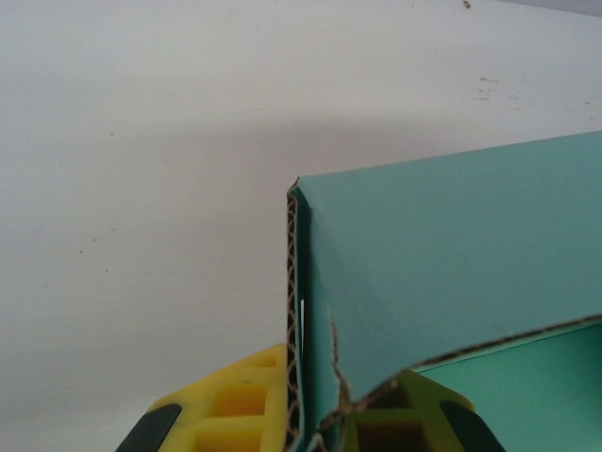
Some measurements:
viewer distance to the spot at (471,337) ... 63 mm
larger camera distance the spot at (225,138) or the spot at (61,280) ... The spot at (225,138)
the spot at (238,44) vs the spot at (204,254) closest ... The spot at (204,254)
